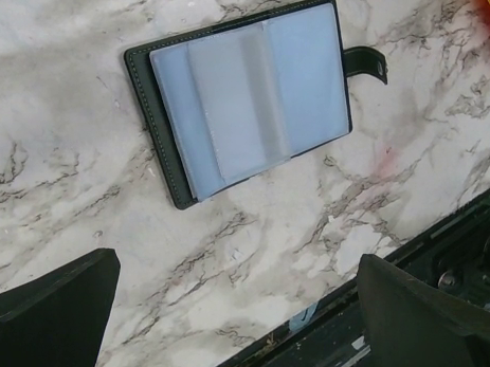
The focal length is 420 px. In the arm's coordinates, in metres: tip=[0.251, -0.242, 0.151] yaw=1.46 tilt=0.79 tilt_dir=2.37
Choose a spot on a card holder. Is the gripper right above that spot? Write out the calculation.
Card holder: at (241, 95)
Spot straight below the gripper: (127, 191)
Offset right in the image ~ 0.075 m
Offset up in the image ~ 0.058 m
Image right, in the arm's axes = (cos(yaw), sin(yaw)) = (cos(1.46), sin(1.46)) = (0.111, 0.994)
Image up, in the arm's axes = (-sin(yaw), cos(yaw)) = (-0.994, 0.111)
Move = offset right * image right + offset up * image up = 0.075 * (0.111, 0.994) + 0.058 * (-0.994, 0.111) = (-0.049, 0.081) m
New position = tip + move = (0.251, -0.242) + (-0.049, 0.081) = (0.202, -0.161) m
Distance to move = sqrt((-0.049)**2 + 0.081**2) = 0.095 m
Lined up (within 0.02 m)? 0.095 >= 0.02, so no
